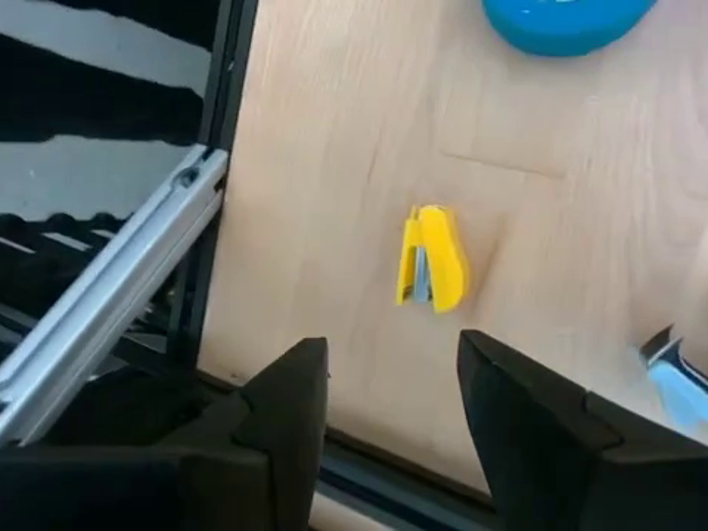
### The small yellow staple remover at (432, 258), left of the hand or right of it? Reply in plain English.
That's right.

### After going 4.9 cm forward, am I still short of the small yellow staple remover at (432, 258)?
Yes

